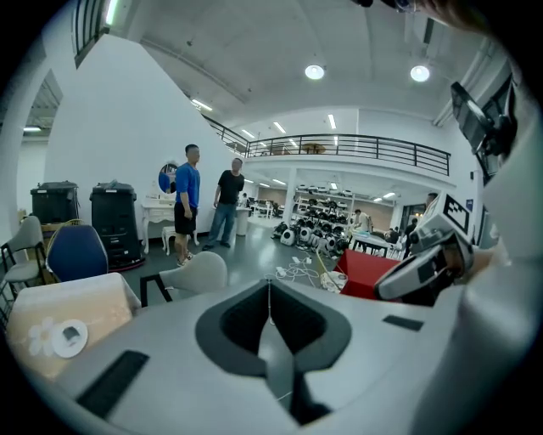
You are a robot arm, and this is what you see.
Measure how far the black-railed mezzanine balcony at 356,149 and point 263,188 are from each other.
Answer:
approx. 5.26 m
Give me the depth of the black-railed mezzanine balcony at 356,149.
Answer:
approx. 3.37 m
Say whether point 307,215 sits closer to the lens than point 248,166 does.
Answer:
yes
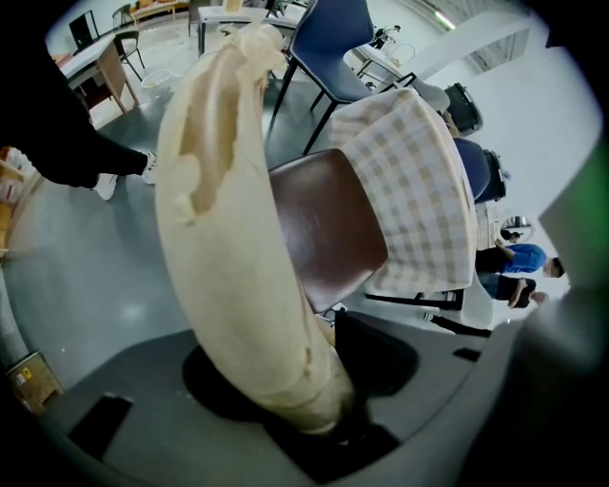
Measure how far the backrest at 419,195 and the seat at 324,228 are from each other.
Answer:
approx. 0.30 m
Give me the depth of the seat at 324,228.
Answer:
approx. 0.35 m
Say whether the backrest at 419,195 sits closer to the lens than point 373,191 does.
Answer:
yes
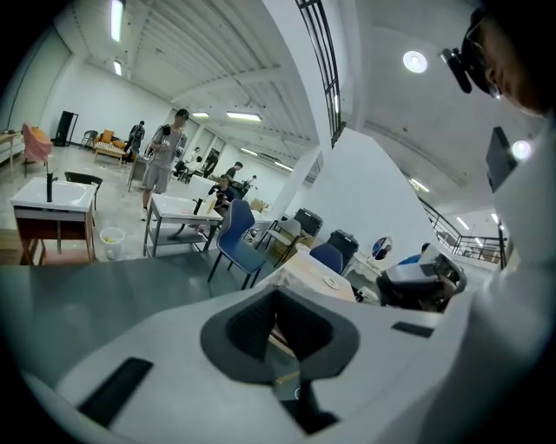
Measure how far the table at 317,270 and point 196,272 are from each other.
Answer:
approx. 1.13 m
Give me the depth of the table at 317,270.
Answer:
approx. 1.03 m
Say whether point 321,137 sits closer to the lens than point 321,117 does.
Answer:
no
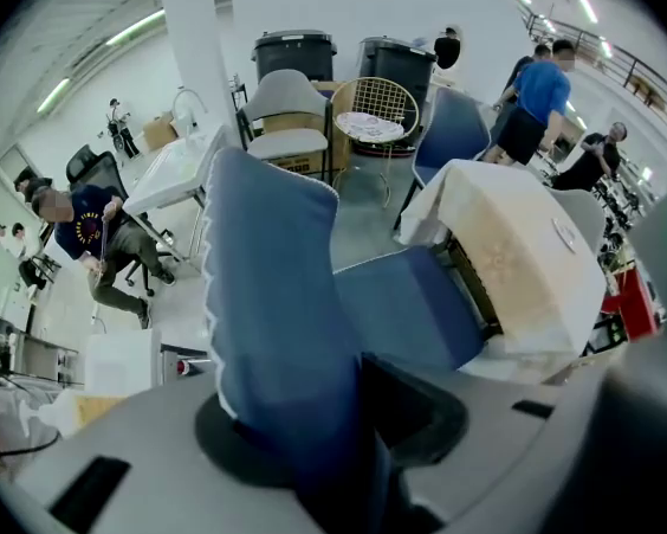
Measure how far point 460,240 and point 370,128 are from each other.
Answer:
approx. 0.89 m
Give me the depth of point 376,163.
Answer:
approx. 1.50 m
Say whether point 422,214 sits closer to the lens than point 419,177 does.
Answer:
yes
